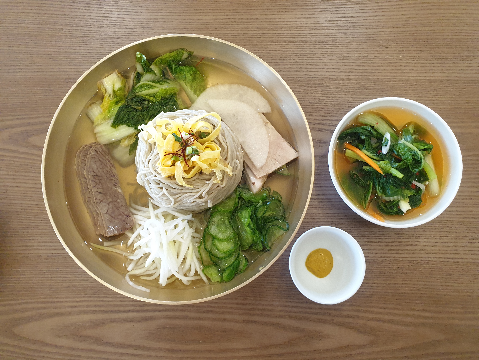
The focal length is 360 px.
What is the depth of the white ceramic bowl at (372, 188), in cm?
36.0
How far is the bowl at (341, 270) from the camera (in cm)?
35.6
